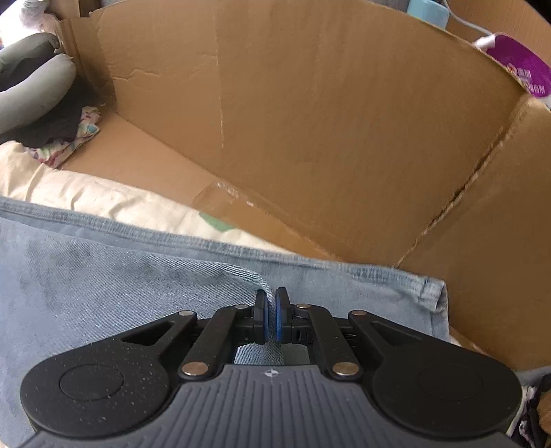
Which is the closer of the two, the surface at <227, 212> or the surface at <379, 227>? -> the surface at <379, 227>
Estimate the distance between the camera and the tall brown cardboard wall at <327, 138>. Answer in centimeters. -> 16.4 cm
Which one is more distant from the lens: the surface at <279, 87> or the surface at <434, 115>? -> the surface at <279, 87>
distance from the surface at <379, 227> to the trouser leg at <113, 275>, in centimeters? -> 20.7 cm
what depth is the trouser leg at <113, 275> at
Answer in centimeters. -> 16.5 cm
